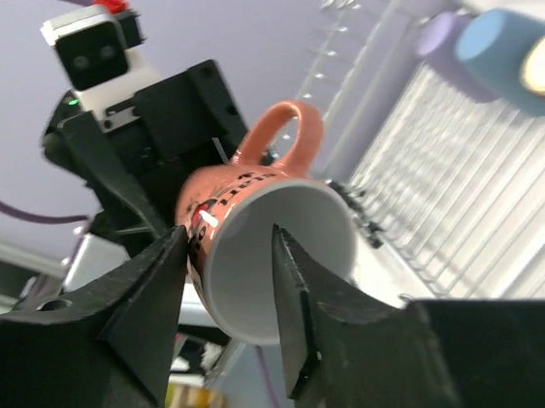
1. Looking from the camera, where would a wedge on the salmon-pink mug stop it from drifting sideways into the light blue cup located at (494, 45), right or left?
right
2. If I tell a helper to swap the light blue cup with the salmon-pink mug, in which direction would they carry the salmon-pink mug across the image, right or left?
right
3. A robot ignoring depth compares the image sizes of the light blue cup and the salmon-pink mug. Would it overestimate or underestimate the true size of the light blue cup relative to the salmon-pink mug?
underestimate
